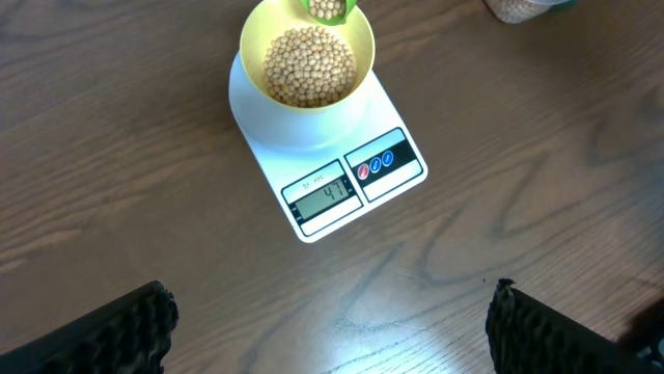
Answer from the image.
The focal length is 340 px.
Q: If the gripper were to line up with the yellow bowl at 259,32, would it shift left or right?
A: Left.
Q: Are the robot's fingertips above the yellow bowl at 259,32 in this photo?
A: No.
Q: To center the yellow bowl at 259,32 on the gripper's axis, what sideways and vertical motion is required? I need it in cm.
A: Left: 7.1 centimetres, then up: 6.4 centimetres.
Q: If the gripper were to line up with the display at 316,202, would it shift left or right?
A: Left.
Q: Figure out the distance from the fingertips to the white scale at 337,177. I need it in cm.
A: 25.1 centimetres.
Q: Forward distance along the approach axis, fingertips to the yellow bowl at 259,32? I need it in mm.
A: 278 millimetres.
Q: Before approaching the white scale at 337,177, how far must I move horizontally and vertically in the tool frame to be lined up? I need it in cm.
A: Right: 0.3 centimetres, then down: 6.9 centimetres.
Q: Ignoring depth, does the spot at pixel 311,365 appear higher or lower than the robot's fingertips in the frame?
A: Lower.
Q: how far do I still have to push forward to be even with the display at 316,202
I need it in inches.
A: 9.0 inches.
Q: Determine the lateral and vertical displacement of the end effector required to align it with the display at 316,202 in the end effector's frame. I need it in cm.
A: Left: 1.8 centimetres, then down: 9.1 centimetres.
